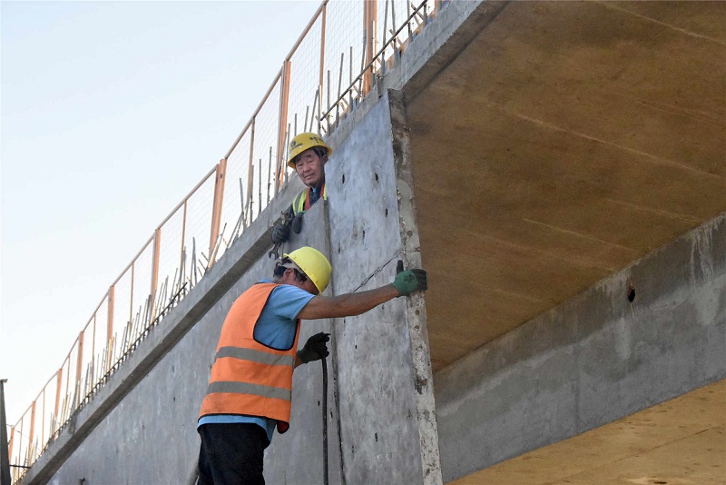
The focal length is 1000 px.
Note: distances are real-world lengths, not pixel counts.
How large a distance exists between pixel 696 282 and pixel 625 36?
2.80 m

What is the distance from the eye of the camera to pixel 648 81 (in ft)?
24.0

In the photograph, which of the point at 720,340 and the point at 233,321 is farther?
the point at 720,340

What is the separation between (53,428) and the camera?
16578mm

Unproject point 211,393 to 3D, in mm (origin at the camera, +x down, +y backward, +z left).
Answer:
(996, -6570, 996)

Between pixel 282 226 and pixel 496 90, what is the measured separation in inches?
95.1

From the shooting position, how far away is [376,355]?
272 inches

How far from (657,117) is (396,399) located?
308 centimetres

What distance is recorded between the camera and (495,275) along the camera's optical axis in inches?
387

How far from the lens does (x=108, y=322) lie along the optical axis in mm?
15516

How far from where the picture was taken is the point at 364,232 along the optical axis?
7.33 m

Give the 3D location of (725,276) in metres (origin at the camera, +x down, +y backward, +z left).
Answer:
(0.29, -8.48, -3.08)

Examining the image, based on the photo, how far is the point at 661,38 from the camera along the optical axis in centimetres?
689

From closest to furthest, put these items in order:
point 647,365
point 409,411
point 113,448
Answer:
point 409,411
point 647,365
point 113,448

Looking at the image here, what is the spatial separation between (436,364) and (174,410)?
328cm

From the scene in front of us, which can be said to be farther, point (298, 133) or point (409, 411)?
point (298, 133)

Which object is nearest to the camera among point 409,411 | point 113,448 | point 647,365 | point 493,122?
point 409,411

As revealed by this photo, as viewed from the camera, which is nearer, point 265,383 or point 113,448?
point 265,383

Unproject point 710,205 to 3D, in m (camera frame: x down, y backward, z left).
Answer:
(-0.32, -8.62, -3.00)

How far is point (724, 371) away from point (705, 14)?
321cm

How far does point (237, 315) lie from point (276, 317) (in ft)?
0.86

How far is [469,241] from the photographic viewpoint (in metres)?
9.35

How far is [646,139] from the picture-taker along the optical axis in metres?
7.93
